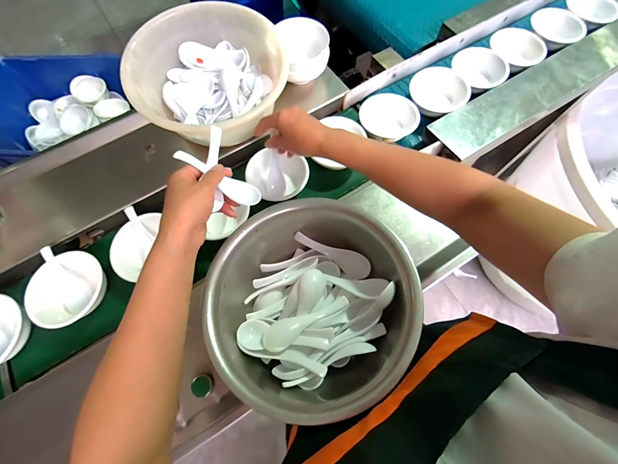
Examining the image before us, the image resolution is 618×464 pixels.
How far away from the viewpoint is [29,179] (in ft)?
1.686

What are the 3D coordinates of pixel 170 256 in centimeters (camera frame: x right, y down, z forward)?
(-13.7, 2.4, 27.3)

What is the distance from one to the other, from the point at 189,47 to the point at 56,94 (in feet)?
3.085

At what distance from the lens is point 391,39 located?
2.248ft

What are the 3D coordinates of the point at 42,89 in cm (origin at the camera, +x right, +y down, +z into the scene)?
(-99.2, -53.2, 103.0)

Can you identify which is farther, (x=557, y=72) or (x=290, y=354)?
(x=557, y=72)

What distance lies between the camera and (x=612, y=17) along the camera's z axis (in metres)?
0.608

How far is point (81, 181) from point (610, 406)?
2.537 ft

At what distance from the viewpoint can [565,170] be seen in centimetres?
68.8

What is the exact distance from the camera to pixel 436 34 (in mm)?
660

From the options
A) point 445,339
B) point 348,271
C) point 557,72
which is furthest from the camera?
point 557,72

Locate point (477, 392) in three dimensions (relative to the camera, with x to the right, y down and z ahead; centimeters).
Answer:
(11.7, 11.1, 19.0)

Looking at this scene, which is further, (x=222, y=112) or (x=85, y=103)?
(x=85, y=103)

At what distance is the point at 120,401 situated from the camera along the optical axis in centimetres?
22.0

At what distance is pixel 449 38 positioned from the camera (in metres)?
0.615

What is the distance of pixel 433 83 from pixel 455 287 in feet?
3.174

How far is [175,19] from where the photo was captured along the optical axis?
19.29 inches

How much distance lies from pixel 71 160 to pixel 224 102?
32.5 cm

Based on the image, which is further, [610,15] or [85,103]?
[85,103]

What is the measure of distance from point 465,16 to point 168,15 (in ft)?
2.042

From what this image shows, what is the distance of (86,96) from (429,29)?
1.136 meters

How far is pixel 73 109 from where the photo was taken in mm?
929

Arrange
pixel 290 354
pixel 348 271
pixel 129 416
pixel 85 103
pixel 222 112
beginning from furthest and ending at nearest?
pixel 85 103 → pixel 222 112 → pixel 348 271 → pixel 290 354 → pixel 129 416
